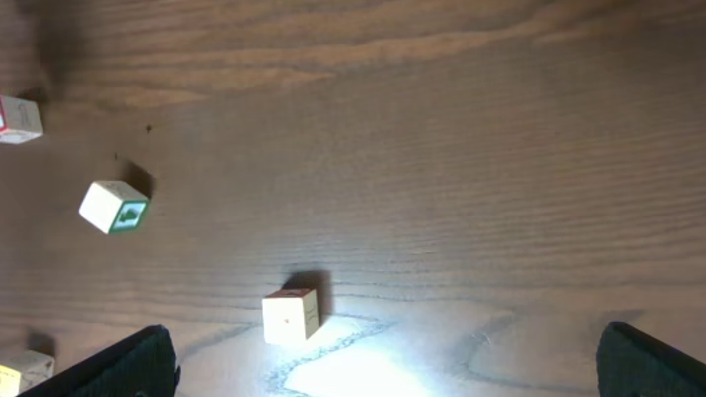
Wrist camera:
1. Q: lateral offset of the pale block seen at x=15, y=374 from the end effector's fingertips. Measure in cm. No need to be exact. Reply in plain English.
I need to move sideways to line up with the pale block seen at x=15, y=374, and the move is 29 cm left.
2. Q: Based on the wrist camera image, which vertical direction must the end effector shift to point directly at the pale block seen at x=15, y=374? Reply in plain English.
In the camera picture, the jaws need to travel toward the pale block seen at x=15, y=374 by going down.
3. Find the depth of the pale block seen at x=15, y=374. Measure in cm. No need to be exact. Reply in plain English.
The photo places the pale block seen at x=15, y=374 at a depth of 34 cm.
